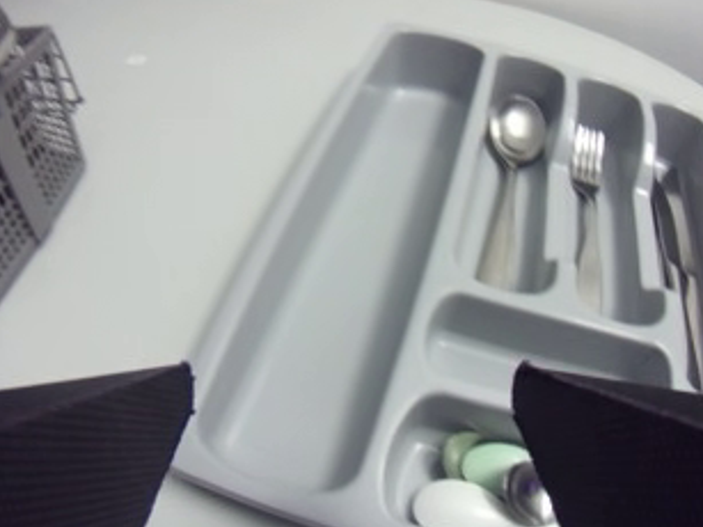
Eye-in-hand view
Is pixel (656,457) further back in the scene than pixel (527,200)? Reply YES or NO.
NO

From the camera, how far is pixel (101,143)?
about 14.5 in

Please tell me whether pixel (253,365) or pixel (479,507) is farther from the camera.
pixel (253,365)

Length of the straight line joining pixel (656,457) and pixel (253,365)?
about 8.4 in

Depth to pixel (665,166), please.
about 14.9 in

How far apart, point to point, are pixel (271,276) and pixel (665,166)?
about 13.4 in

Calculate the distance from pixel (101,143) to pixel (527,200).
about 12.7 in

Work out how far pixel (271,276) is from the camera's viewpoint.
about 10.0 in

